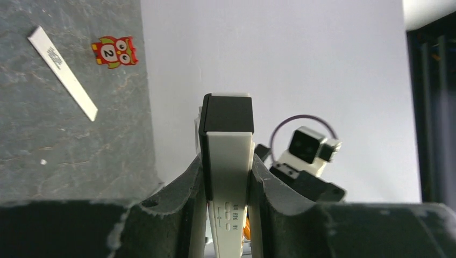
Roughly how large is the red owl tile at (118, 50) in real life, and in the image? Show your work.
Physical size ≈ 7.0 cm
Endpoints: (95, 54), (133, 48)
Apparent size = √((133 − 95)² + (54 − 48)²) = 38 px
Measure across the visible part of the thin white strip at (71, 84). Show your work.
Physical size ≈ 15.1 cm
Endpoints: (34, 32), (95, 117)
Apparent size = √((95 − 34)² + (117 − 32)²) = 105 px
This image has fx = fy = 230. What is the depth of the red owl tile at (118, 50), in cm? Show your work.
Distance from the camera = focal length × physical size / apparent size = 230 × 7.0 / 38 = 42.4 cm
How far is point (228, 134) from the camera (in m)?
0.093
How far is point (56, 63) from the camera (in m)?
0.303
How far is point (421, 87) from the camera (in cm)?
201.2
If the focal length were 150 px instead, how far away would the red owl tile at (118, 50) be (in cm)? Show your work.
Distance from the camera = focal length × physical size / apparent size = 150 × 7.0 / 38 = 27.6 cm
